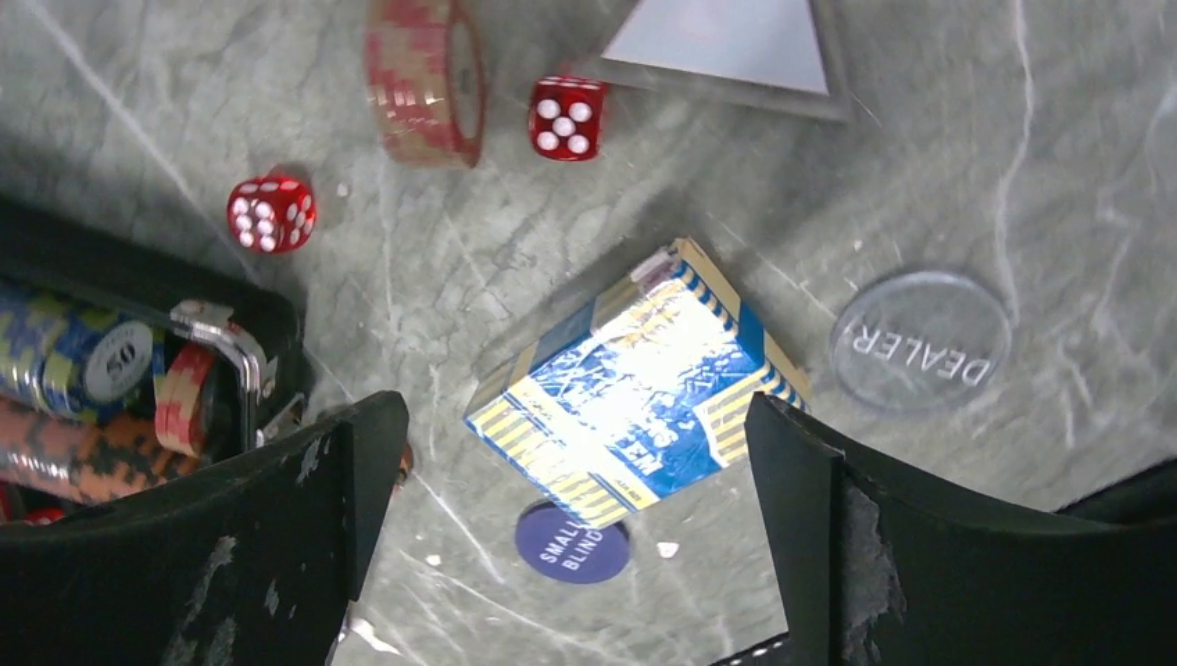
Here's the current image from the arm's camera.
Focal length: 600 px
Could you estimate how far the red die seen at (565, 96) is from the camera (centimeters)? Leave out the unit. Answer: 14.3
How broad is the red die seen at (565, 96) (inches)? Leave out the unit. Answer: 0.7
